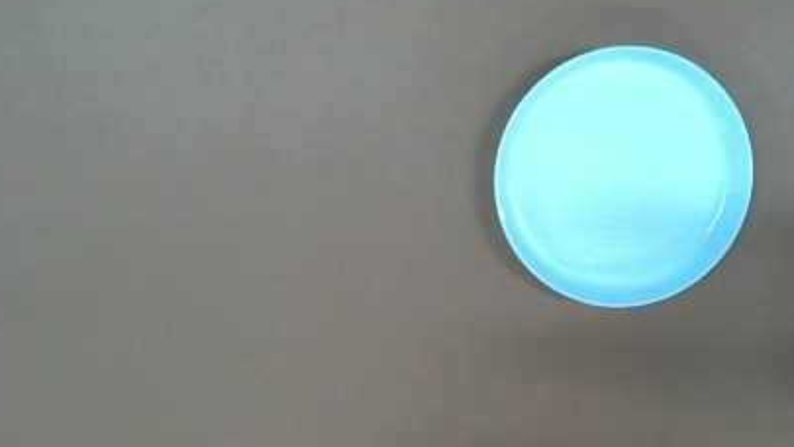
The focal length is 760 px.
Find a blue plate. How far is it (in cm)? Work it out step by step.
Pixel: (624, 157)
Edge pixels: (623, 48), (623, 306)
Span in pixels = 306 - 48 = 258 px
Actual span ≈ 18.4 cm
Depth = focal length · actual span / span in pixels = 760 · 18.4 / 258 = 54.2 cm
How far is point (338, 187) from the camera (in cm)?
55.8
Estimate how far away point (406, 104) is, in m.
0.55
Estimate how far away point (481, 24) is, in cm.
53.3
